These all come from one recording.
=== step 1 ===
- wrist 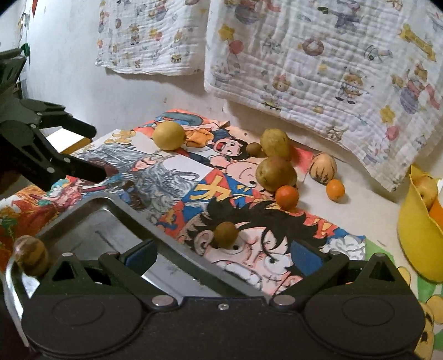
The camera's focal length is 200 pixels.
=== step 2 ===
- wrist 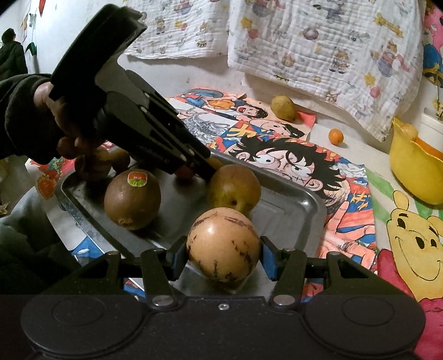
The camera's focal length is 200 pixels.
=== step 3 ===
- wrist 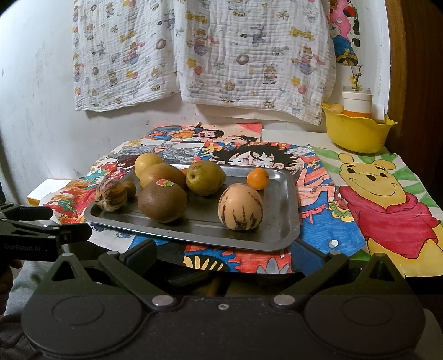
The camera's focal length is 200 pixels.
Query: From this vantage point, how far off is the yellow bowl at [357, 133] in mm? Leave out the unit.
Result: 394
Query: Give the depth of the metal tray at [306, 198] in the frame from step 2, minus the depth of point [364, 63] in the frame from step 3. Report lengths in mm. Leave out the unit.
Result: -194
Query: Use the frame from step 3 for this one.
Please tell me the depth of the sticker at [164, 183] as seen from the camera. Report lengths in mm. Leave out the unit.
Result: 251
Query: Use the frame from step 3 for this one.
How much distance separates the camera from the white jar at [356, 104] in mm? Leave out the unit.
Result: 392
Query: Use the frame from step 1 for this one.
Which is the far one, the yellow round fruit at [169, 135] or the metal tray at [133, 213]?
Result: yellow round fruit
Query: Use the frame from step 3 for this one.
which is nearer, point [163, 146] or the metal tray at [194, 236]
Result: metal tray at [194, 236]
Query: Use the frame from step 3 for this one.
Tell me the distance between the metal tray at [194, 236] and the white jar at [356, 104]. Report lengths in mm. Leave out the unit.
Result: 468
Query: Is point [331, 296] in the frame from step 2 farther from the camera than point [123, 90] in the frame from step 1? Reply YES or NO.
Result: NO
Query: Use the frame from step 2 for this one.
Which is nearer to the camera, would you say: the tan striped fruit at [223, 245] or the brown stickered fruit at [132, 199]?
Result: tan striped fruit
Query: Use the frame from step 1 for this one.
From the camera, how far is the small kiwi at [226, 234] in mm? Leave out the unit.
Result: 226
